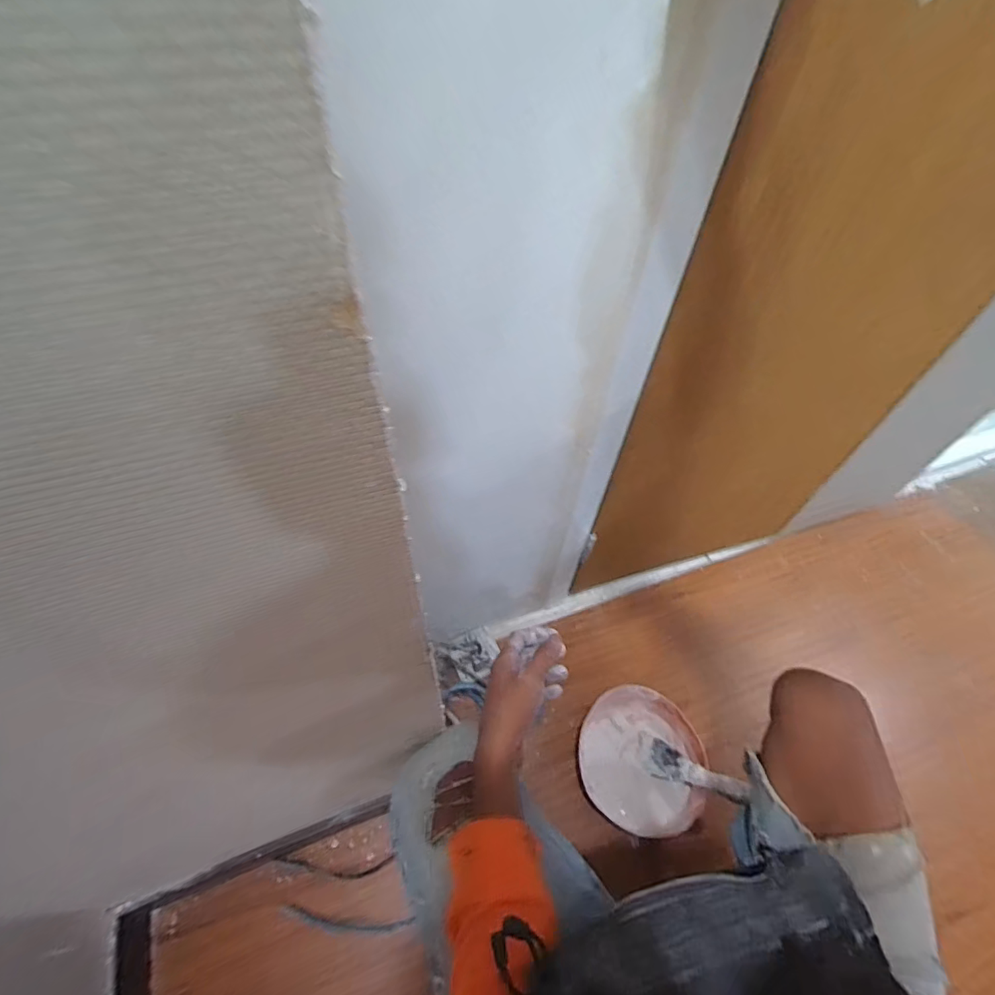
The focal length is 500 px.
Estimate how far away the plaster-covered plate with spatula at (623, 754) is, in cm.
82.0
